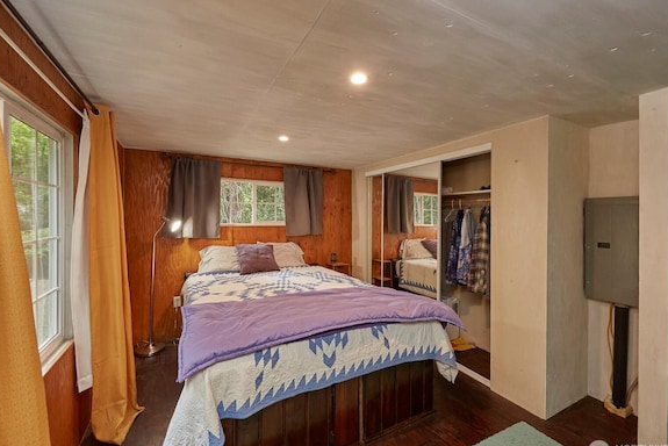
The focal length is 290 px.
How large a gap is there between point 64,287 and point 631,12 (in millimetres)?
3105

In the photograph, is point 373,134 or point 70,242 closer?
point 70,242

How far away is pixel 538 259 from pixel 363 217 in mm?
2437

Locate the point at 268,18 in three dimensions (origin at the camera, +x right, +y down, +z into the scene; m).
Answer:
(-0.26, -0.80, 1.11)

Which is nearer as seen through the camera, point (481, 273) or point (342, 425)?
point (342, 425)

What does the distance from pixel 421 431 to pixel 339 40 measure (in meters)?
2.47

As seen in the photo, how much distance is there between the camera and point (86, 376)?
1740 mm

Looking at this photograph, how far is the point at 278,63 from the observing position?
1454mm

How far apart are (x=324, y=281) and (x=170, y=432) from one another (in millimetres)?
1717

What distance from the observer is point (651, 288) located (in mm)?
1868

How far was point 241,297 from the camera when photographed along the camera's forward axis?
2.33 m

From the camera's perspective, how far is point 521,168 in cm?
242

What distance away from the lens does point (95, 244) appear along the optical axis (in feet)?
5.90

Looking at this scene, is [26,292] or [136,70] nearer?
[26,292]

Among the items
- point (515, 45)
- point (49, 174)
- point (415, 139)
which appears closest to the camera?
point (515, 45)

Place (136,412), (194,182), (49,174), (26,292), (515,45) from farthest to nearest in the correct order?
(194,182) → (136,412) → (49,174) → (515,45) → (26,292)

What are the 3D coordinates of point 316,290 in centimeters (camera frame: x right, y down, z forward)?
(-16, 58, 248)

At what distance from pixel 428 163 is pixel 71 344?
339 centimetres

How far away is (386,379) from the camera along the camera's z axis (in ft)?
6.79

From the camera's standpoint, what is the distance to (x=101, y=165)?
187 cm

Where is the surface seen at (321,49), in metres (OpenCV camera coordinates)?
(-0.06, -0.81, 1.33)

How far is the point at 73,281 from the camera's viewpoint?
166cm

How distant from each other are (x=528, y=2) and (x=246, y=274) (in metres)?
3.04
